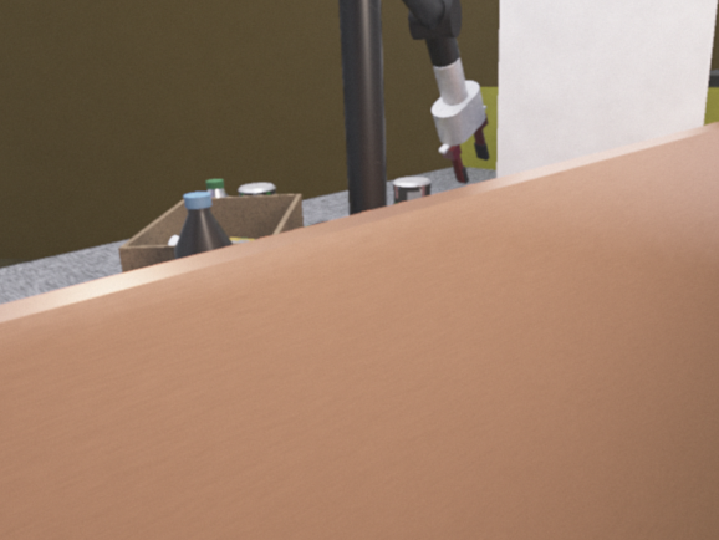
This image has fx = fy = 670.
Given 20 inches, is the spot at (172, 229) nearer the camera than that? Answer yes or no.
No.
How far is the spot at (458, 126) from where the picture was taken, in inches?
42.8 inches from the camera.
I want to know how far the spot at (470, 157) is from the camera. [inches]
The spot at (470, 157) sits about 77.4 inches away.
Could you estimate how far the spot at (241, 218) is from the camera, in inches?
Maybe 44.5 inches.
